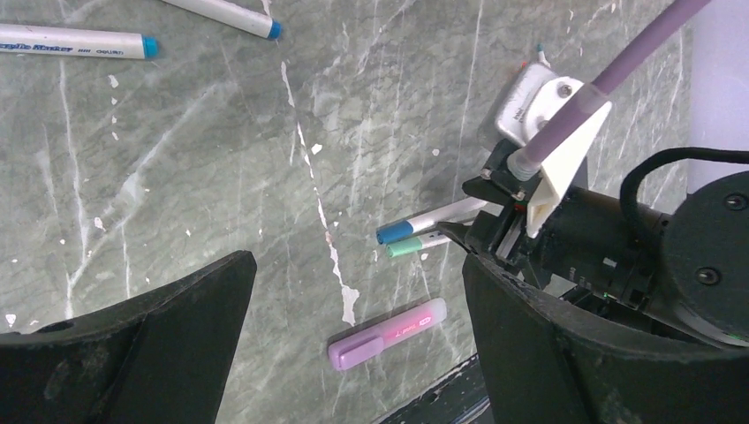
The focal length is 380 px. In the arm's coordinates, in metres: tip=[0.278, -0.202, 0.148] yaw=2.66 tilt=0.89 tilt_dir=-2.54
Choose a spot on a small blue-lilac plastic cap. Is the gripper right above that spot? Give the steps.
Small blue-lilac plastic cap: pixel (149, 41)
Going straight down, the gripper lands at: (264, 214)
Error right in the picture ≈ -0.066 m
Error up in the picture ≈ 0.103 m
Picture right, in the arm's axes = (cos(yaw), sin(yaw)) = (cos(2.66), sin(2.66)) = (-0.886, 0.463)
Picture up, in the arm's axes = (-sin(yaw), cos(yaw)) = (-0.463, -0.886)
Move = error right * picture right + error up * picture up = -0.066 * (-0.886, 0.463) + 0.103 * (-0.463, -0.886) = (0.011, -0.122) m
Target = tip + move = (0.278, -0.202) + (0.011, -0.122) = (0.289, -0.324) m
Length of the move = sqrt(0.011^2 + (-0.122)^2) = 0.122 m
Lined up (within 0.02 m)? 0.122 >= 0.02, so no
